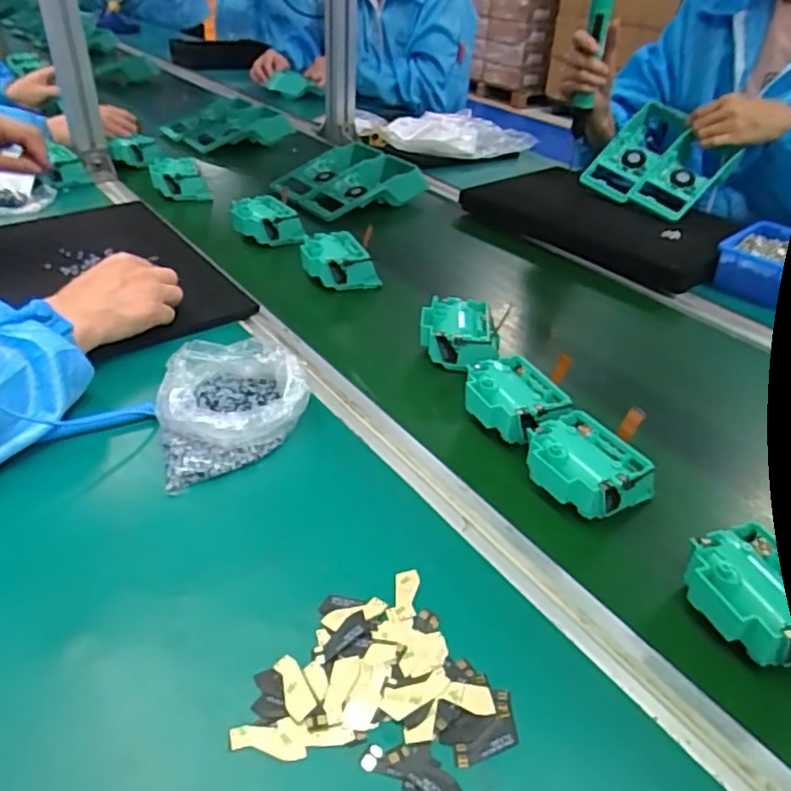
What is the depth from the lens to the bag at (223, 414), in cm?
49.2
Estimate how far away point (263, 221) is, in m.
0.795
